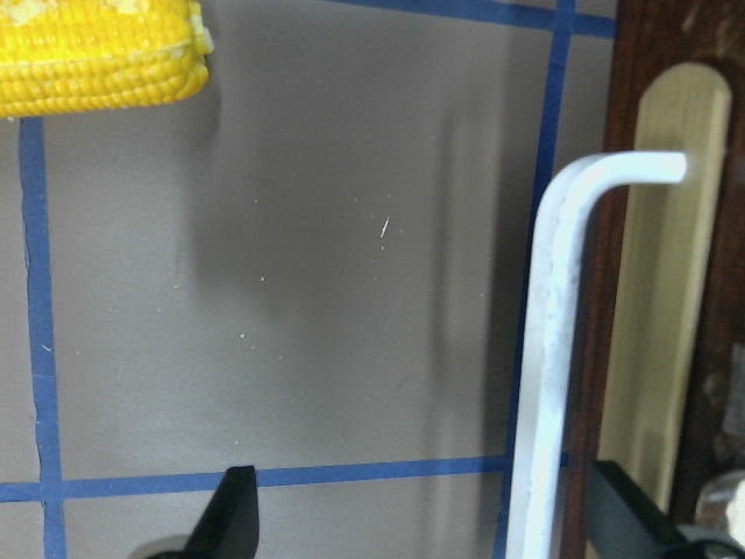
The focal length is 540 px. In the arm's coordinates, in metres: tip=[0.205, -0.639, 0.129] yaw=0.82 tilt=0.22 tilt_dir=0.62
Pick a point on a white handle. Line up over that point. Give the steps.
White handle: pixel (546, 384)
Where the gripper would land: (348, 356)
Error right in the picture ≈ 0.028 m
Error up in the picture ≈ 0.034 m, after correcting for the viewing angle (in raw pixels, the point is below the landing spot)
Picture right, in the arm's axes = (cos(yaw), sin(yaw)) = (cos(0.82), sin(0.82)) = (0.682, 0.731)
Picture up, in the arm's axes = (-sin(yaw), cos(yaw)) = (-0.731, 0.682)
Move = error right · picture right + error up · picture up = 0.028 · (0.682, 0.731) + 0.034 · (-0.731, 0.682) = (-0.006, 0.044) m
Target = tip + move = (0.205, -0.639) + (-0.006, 0.044) = (0.199, -0.595) m
Distance to move = √((-0.006)² + 0.044²) = 0.044 m
Lined up already (within 0.02 m)? 0.044 ≥ 0.02, so no
